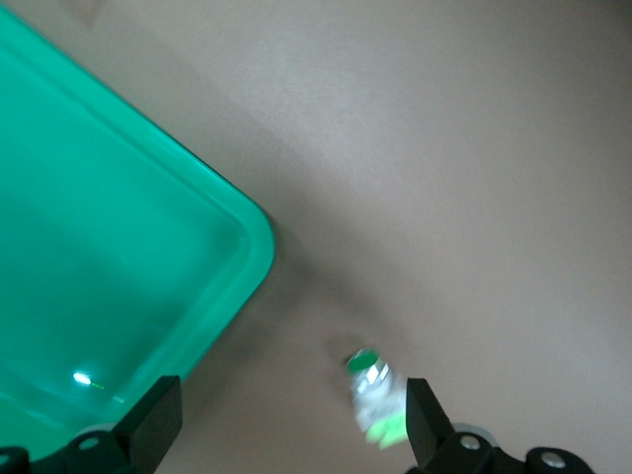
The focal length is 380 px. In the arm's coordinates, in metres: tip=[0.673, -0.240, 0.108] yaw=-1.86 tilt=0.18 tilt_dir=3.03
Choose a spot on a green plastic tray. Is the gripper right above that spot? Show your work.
Green plastic tray: pixel (118, 268)
Where the gripper would land: (299, 281)
Error right in the image ≈ -0.132 m
Error up in the image ≈ 0.014 m
Image right, in the arm's axes = (cos(yaw), sin(yaw)) = (cos(-1.86), sin(-1.86)) = (-0.285, -0.958)
Image up, in the arm's axes = (-sin(yaw), cos(yaw)) = (0.958, -0.285)
Move = error right × image right + error up × image up = -0.132 × (-0.285, -0.958) + 0.014 × (0.958, -0.285) = (0.051, 0.122) m
Target = tip + move = (0.673, -0.240) + (0.051, 0.122) = (0.724, -0.118) m
Distance to move = √(0.051² + 0.122²) = 0.132 m
Lined up (within 0.02 m)? 0.132 ≥ 0.02, so no
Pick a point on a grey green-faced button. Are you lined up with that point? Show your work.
Grey green-faced button: pixel (376, 396)
Where the gripper would land: (299, 281)
Error right in the image ≈ 0.059 m
Error up in the image ≈ -0.101 m
Image right, in the arm's axes = (cos(yaw), sin(yaw)) = (cos(-1.86), sin(-1.86)) = (-0.285, -0.958)
Image up, in the arm's axes = (-sin(yaw), cos(yaw)) = (0.958, -0.285)
Move = error right × image right + error up × image up = 0.059 × (-0.285, -0.958) + (-0.101) × (0.958, -0.285) = (-0.114, -0.028) m
Target = tip + move = (0.673, -0.240) + (-0.114, -0.028) = (0.559, -0.268) m
Distance to move = √((-0.114)² + (-0.028)²) = 0.117 m
Lined up (within 0.02 m)? 0.117 ≥ 0.02, so no
